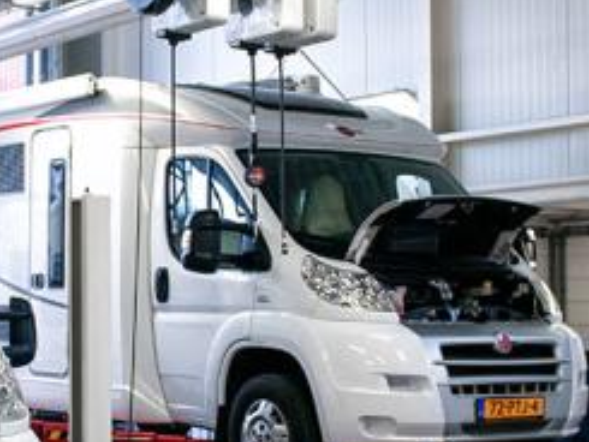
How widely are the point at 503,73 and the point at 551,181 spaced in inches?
48.9

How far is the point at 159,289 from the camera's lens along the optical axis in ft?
30.0

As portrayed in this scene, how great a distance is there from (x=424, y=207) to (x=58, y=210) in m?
2.54

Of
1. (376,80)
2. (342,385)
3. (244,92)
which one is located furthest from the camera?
(376,80)

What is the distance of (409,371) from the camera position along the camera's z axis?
812 cm

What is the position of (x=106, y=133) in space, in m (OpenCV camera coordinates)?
(-1.10, -0.51, 9.38)

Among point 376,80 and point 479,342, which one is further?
point 376,80

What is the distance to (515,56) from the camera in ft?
41.9

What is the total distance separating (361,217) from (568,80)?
151 inches

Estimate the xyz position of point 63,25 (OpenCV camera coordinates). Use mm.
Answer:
(-1531, -1304, 10635)

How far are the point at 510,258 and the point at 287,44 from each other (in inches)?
69.0

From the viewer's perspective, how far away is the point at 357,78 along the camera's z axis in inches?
558

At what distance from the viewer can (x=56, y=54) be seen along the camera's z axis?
17944mm

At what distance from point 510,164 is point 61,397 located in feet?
14.7

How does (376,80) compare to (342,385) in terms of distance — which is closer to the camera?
(342,385)

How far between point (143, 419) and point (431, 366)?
197 centimetres

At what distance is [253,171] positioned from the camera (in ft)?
27.5

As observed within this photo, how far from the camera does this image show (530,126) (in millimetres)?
12464

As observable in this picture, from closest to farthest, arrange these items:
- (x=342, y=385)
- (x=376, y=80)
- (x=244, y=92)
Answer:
1. (x=342, y=385)
2. (x=244, y=92)
3. (x=376, y=80)

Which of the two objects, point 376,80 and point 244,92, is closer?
point 244,92

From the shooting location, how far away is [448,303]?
8582 mm

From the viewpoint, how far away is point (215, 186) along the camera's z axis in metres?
8.95

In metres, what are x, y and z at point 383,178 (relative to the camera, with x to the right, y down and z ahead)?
(0.51, -0.24, 9.47)
